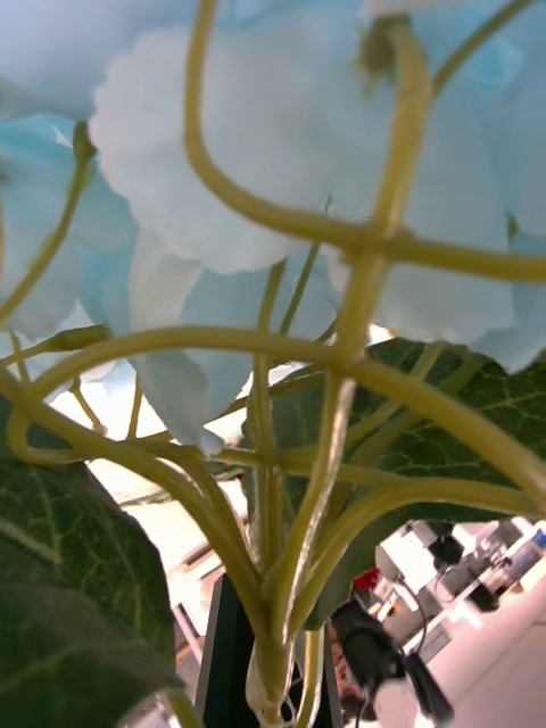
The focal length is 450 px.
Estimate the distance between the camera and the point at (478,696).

4.89 m

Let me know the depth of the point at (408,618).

5.23 m

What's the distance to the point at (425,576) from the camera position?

2.95 m

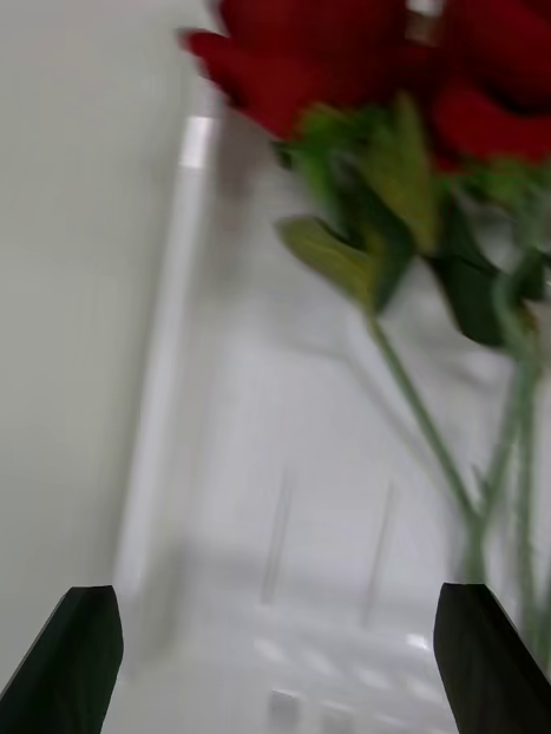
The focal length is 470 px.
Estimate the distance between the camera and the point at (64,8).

0.25 m

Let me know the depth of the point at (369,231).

0.20 m

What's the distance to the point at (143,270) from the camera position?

0.24 m

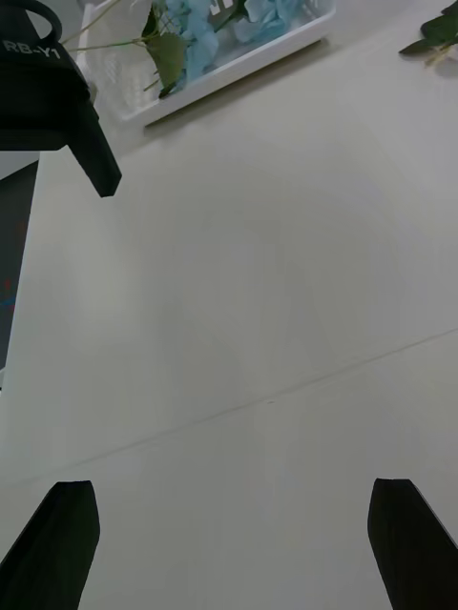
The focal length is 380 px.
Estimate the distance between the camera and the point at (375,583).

0.21 m

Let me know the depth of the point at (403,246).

0.32 m

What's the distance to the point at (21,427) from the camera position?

0.38 m

